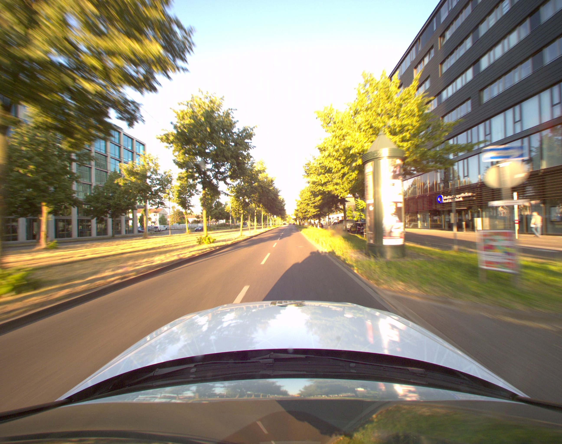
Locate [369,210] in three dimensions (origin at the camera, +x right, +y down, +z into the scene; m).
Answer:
(3.61, -0.42, 8.94)

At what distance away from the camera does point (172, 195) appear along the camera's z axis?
3384cm

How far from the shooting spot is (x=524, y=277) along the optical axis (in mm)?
4913

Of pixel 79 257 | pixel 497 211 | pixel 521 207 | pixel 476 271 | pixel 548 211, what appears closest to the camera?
pixel 476 271

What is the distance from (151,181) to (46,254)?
47.0ft

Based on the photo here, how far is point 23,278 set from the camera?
4.19m

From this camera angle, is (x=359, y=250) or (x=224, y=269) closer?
(x=224, y=269)

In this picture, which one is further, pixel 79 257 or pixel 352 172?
pixel 352 172

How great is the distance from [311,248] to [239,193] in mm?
12562

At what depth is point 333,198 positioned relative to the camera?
25.4m

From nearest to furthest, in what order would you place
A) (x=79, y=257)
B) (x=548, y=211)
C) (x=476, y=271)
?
(x=476, y=271)
(x=79, y=257)
(x=548, y=211)

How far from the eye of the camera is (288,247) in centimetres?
1343

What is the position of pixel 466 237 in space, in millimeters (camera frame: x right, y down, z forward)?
(14640, 1311, 17005)

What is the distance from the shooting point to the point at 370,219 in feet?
29.3

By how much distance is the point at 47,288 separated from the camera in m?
4.34

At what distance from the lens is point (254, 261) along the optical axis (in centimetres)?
845

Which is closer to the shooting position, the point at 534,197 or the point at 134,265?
the point at 134,265

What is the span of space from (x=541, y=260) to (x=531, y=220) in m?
12.1

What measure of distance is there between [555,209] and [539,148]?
491 cm

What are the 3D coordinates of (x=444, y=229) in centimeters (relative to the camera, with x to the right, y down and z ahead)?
(2003, 112, 2643)

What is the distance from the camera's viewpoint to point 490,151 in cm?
465

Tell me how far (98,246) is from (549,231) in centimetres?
3417

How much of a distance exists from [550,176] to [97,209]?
50.9 m
